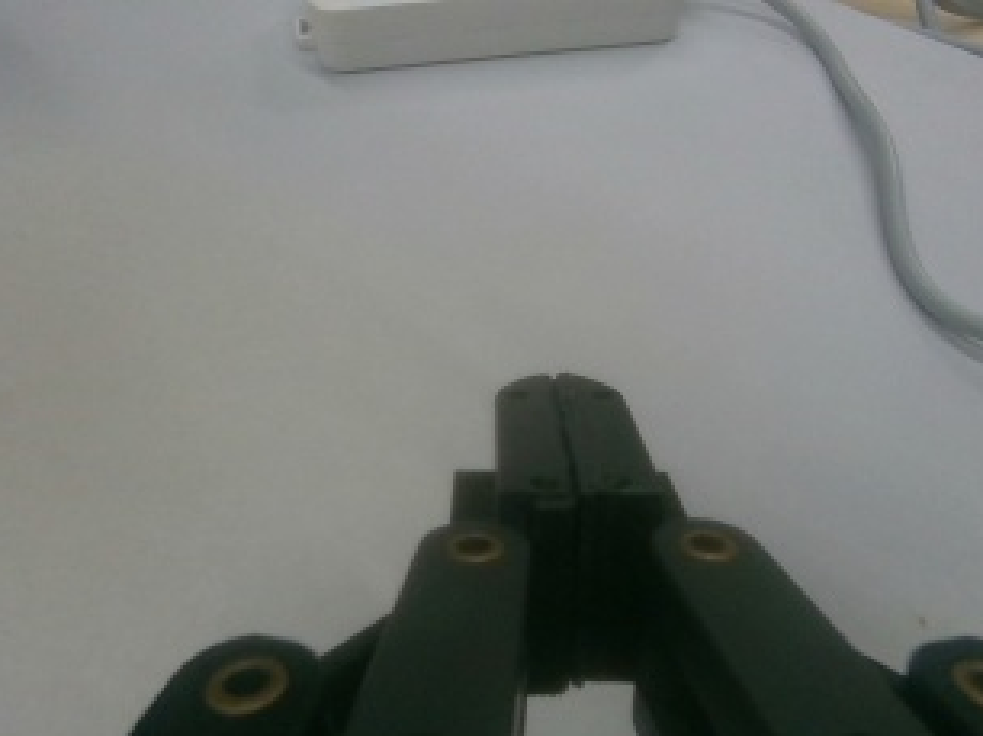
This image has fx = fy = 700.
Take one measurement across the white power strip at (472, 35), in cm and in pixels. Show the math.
Real size ~ 17.4 cm
Endpoints: (297, 35), (673, 35)
Size in pixels = 673 - 297 = 376 px
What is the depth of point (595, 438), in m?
0.092
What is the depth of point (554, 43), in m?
0.315
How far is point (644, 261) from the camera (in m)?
0.244
